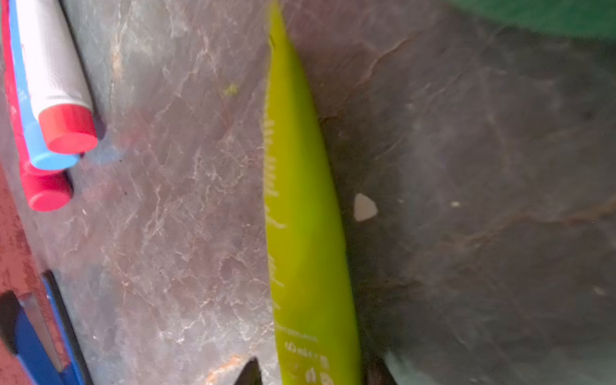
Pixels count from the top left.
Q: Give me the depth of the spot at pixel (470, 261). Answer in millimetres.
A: Along the camera's viewing axis, the spot at pixel (470, 261) is 85 mm out.
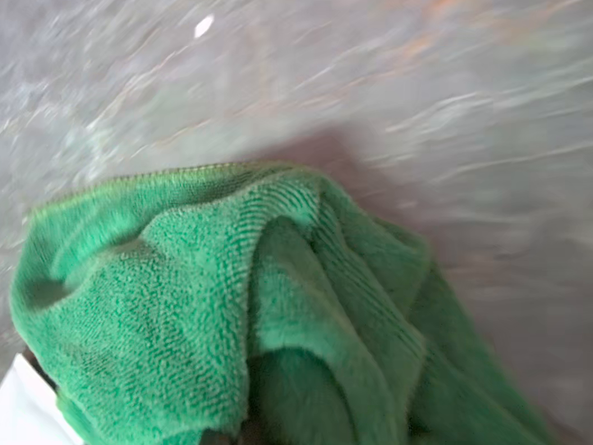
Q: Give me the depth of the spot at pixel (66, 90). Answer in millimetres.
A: Along the camera's viewing axis, the spot at pixel (66, 90) is 177 mm out.
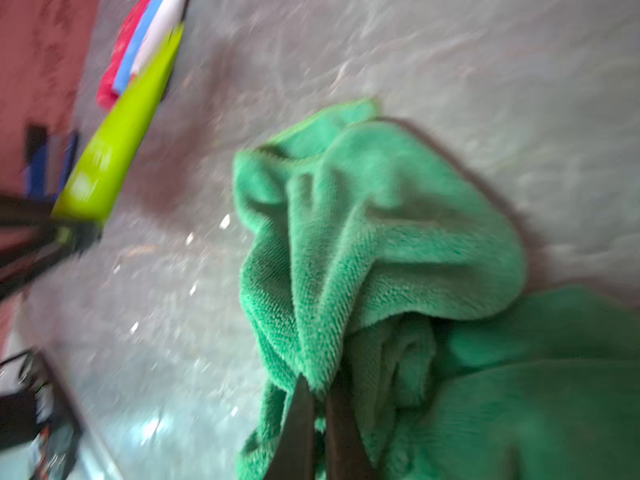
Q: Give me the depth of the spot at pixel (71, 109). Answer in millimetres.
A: Along the camera's viewing axis, the spot at pixel (71, 109) is 546 mm out.
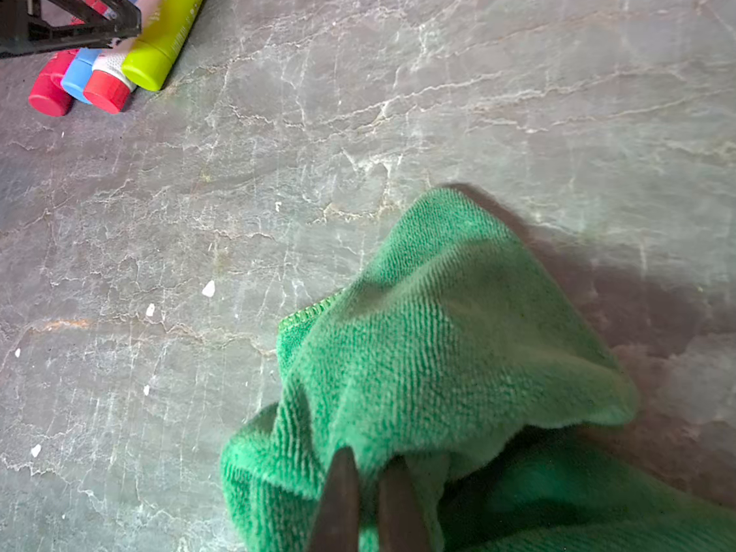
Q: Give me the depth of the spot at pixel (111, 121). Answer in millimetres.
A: Along the camera's viewing axis, the spot at pixel (111, 121) is 354 mm out.
